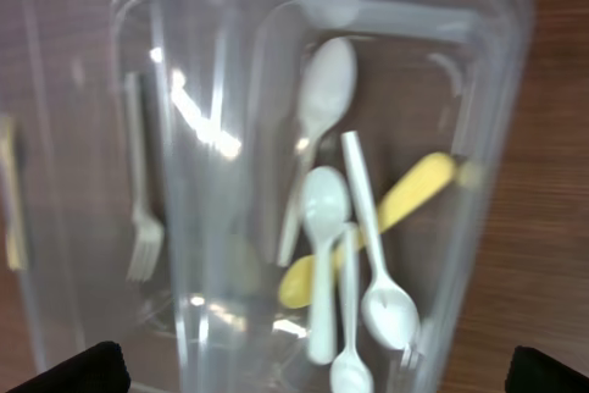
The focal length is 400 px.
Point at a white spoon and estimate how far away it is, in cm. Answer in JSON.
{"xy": [332, 71], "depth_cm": 26.2}
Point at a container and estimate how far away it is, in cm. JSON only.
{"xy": [228, 383], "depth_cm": 36.5}
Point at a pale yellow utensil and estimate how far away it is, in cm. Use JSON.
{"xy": [429, 176], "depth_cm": 25.7}
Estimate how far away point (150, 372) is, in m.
0.39
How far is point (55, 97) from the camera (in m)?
0.34
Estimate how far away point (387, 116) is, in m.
0.27
